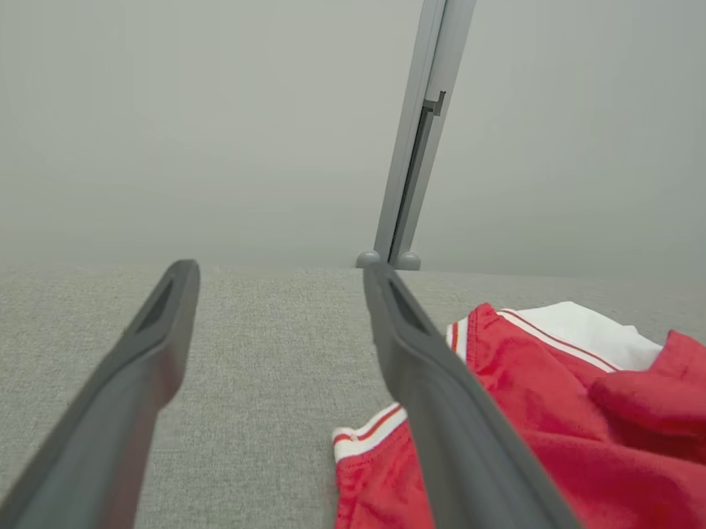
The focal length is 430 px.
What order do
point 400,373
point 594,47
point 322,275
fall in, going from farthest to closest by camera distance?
point 594,47 > point 322,275 > point 400,373

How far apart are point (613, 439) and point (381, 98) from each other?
499 mm

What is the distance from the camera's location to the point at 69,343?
0.261m

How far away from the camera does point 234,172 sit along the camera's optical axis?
0.616 m

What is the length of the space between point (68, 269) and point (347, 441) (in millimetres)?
288

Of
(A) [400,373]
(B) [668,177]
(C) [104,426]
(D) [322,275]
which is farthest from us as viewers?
(B) [668,177]

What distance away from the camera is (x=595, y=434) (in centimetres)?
24.3

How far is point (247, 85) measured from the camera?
0.562m

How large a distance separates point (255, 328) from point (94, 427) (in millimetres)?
248

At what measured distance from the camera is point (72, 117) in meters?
0.529

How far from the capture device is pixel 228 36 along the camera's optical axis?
52.7cm

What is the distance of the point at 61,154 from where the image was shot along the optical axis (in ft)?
1.798

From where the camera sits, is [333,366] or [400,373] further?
[333,366]

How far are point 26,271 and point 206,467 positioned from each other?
0.267 m

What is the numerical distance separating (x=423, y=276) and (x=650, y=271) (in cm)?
63.5

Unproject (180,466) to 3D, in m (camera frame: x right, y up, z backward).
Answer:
(-0.083, -0.098, -0.203)

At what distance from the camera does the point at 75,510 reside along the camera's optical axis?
0.175 ft

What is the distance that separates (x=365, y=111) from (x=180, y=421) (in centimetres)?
50.6

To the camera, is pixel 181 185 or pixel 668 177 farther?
pixel 668 177

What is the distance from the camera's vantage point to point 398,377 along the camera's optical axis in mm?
84

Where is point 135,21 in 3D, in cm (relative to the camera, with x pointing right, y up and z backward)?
(-27.1, 30.5, -49.4)

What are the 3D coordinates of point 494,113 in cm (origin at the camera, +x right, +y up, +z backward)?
(20.6, 22.2, -65.7)

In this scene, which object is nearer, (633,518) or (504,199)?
(633,518)
